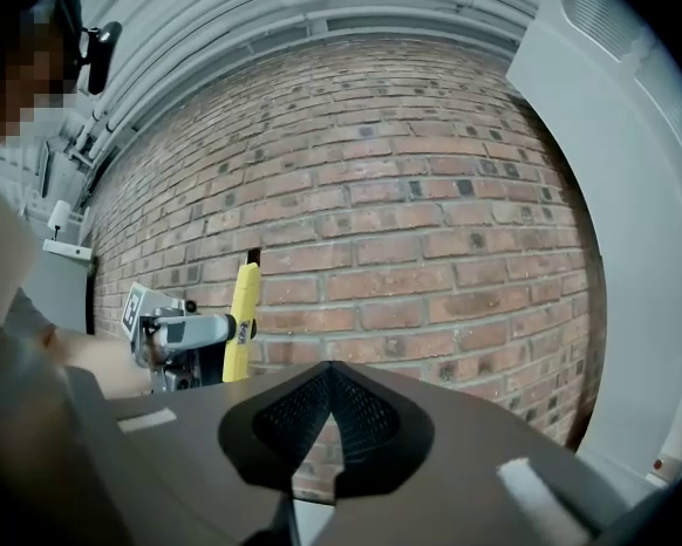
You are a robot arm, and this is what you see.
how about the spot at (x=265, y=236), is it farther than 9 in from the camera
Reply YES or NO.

YES

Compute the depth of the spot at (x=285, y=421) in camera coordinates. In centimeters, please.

Looking through the camera, the spot at (x=285, y=421) is about 6.0 cm away.

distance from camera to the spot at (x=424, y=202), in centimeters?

The estimated depth of the spot at (x=424, y=202) from the camera is 31.8 cm.

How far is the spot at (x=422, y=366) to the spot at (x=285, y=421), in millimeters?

A straight line from the spot at (x=422, y=366) to the spot at (x=285, y=421) would be 295 mm long.

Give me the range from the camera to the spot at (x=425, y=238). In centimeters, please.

Measured from the camera, the spot at (x=425, y=238) is 30.8 cm away.

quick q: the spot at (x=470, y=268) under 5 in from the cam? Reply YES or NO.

NO

